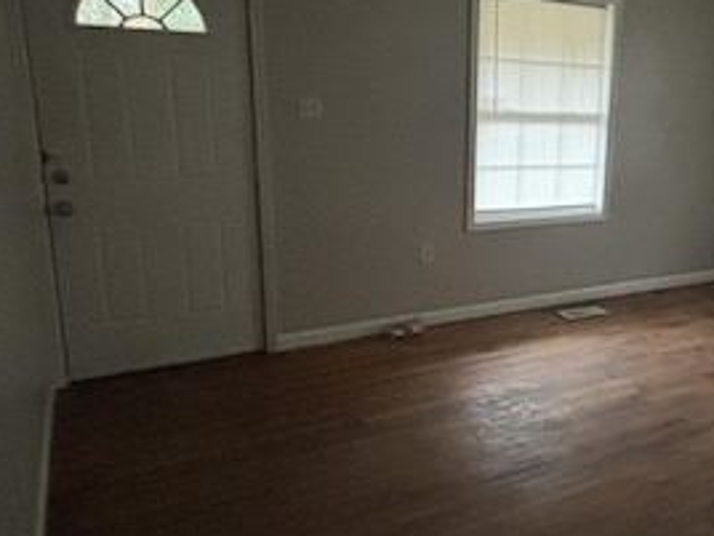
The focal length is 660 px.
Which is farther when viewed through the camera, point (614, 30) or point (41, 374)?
point (614, 30)

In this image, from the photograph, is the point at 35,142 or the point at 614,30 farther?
the point at 614,30

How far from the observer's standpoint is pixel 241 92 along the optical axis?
11.7 ft

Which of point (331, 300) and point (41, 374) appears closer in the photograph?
point (41, 374)

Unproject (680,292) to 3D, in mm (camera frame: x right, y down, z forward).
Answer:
(2513, 192, 4642)

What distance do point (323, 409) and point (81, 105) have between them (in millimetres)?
1742

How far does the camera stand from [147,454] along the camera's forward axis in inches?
115

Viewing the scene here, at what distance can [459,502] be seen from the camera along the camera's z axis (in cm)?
234

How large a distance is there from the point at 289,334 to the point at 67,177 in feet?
4.21

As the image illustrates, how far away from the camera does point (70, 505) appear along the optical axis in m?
2.62

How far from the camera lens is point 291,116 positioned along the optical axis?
11.9ft

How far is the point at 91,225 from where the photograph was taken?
353cm

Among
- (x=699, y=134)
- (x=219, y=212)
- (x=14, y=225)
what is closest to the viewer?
(x=14, y=225)

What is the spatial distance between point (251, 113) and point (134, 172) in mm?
601

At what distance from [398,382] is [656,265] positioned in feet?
8.33

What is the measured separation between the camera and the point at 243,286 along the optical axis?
382 centimetres

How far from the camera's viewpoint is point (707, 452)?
8.06 ft

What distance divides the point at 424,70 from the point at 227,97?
41.6 inches

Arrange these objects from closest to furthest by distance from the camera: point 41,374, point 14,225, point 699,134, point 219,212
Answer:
point 14,225 < point 41,374 < point 219,212 < point 699,134

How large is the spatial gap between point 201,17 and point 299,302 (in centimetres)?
152

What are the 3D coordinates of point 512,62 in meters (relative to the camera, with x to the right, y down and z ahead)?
(1.01, -1.30, 4.02)

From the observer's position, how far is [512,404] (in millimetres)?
3049

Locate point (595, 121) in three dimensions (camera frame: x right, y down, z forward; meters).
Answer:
(1.68, -1.03, 4.30)
